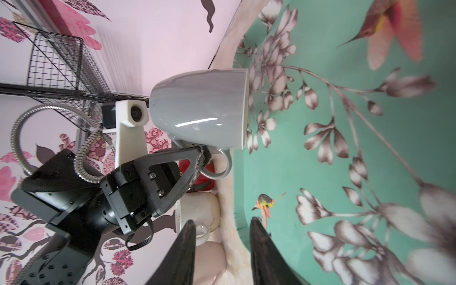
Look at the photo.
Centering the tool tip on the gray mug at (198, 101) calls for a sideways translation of 24 mm left.
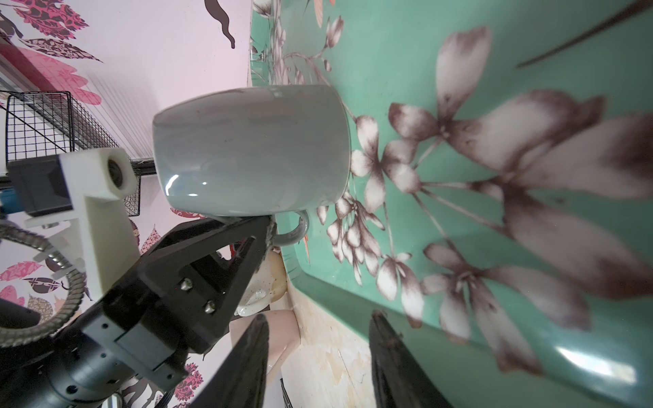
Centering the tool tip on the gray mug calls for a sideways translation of 37 mm left.
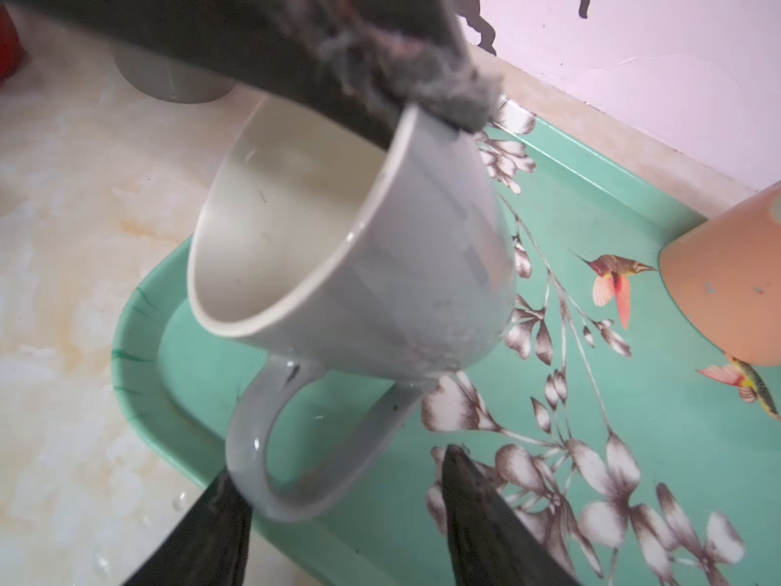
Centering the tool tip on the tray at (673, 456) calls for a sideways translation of 166 mm right.
